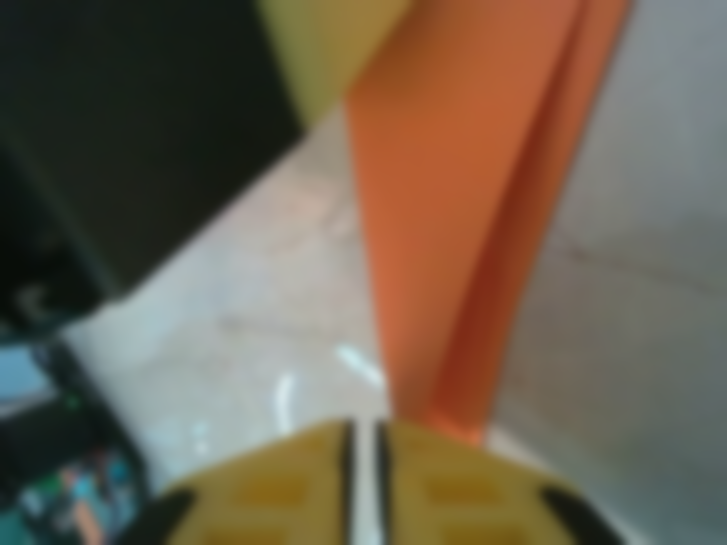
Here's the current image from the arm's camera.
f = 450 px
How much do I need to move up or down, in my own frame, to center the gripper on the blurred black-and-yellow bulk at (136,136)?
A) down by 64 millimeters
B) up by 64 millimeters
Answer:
B) up by 64 millimeters
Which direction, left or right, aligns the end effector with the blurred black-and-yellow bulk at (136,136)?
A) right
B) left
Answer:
B) left
